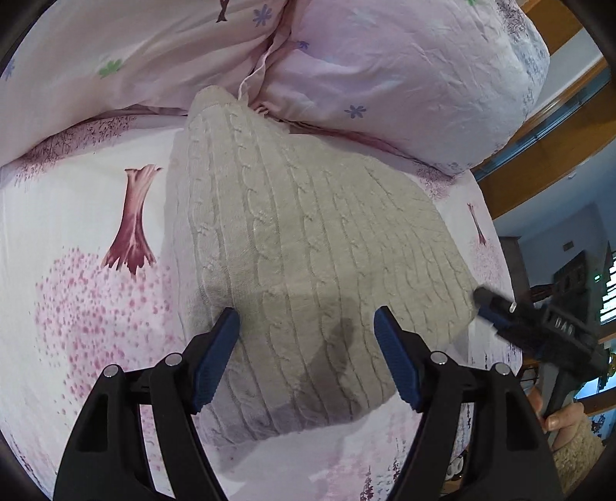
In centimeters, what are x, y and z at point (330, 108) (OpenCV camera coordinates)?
(2.3, -14.8, 21.5)

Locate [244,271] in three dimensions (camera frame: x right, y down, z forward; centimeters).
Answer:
(-3.2, 1.0, 11.9)

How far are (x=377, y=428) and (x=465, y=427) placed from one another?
0.19 meters

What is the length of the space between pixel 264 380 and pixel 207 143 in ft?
0.49

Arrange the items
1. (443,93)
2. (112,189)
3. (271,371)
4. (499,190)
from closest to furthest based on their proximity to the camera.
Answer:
(271,371), (112,189), (443,93), (499,190)

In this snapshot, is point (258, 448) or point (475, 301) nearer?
point (258, 448)

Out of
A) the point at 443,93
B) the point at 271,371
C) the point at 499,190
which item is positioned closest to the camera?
the point at 271,371

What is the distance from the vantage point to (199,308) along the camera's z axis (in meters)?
0.11

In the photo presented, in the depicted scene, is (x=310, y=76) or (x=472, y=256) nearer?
(x=310, y=76)

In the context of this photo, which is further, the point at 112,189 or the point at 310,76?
the point at 310,76

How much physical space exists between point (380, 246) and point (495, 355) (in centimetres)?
35.3

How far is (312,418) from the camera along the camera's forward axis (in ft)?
0.39

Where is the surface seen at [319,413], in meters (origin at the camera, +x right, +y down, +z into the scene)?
(0.007, 0.098, 0.121)

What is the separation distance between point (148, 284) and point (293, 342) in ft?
0.37

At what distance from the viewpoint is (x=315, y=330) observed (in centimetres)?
13.1

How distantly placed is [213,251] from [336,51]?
0.20 meters

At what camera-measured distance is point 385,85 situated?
0.18 m

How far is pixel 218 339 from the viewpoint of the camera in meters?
0.09

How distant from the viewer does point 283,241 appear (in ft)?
0.44

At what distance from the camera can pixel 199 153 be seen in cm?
13.5

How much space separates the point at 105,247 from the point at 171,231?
0.193 ft

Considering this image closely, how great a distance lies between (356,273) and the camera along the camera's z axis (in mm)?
154

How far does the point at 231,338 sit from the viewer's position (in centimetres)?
10.0
